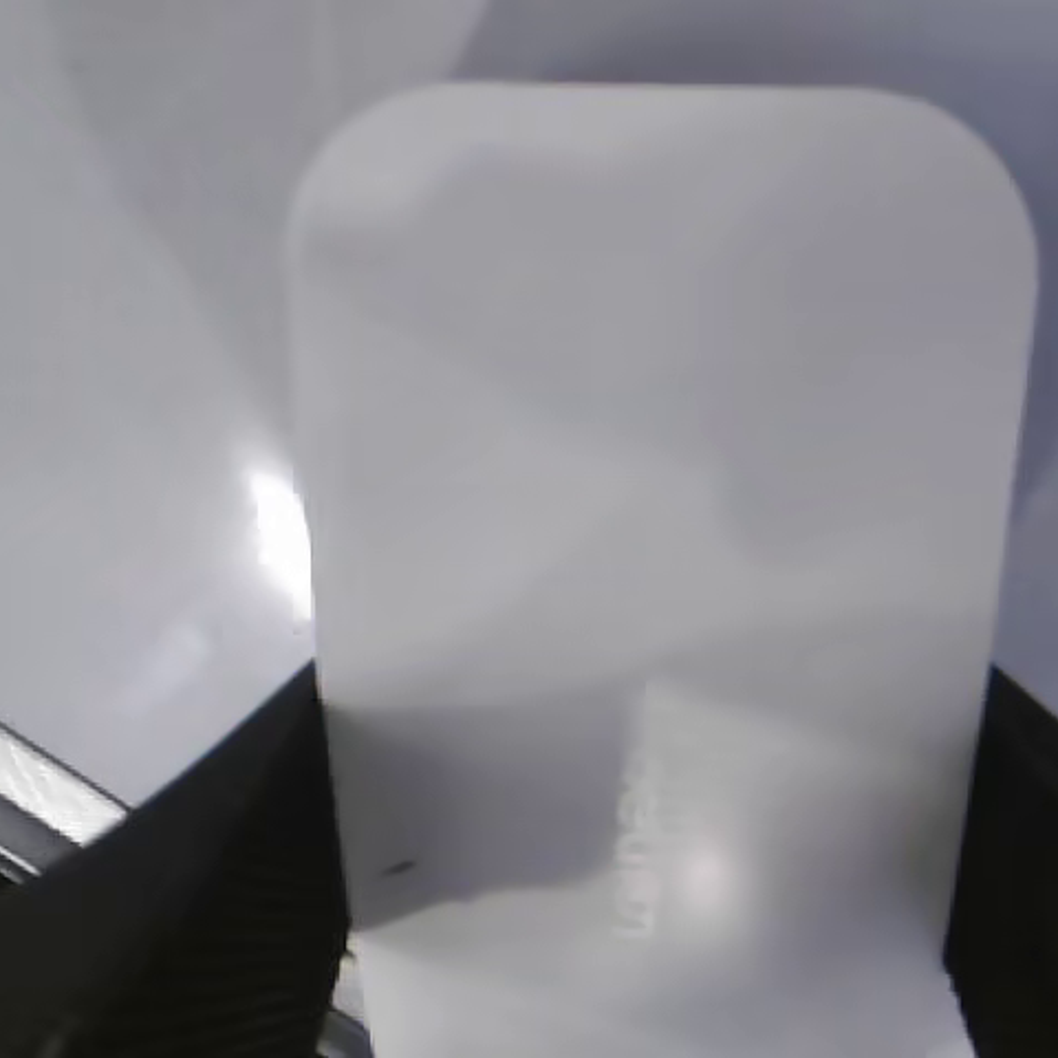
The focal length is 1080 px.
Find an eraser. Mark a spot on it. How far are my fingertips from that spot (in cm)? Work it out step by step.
Where the fingertips would meet: at (640, 715), depth ≈ 12.1 cm
Eraser: at (657, 508), depth ≈ 9.5 cm
Forward = object depth - fingertip depth = 9.5 - 12.1 = -2.6 cm
Right of the fingertips ≈ 0.2 cm
Down from the fingertips ≈ -2.4 cm
Total distance = √(forward² + right² + down²) = √((-2.6)² + 0.2² + (-2.4)²) = 3.5 cm
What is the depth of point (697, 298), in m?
0.089
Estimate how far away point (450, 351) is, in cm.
9.1
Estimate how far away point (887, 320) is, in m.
0.089
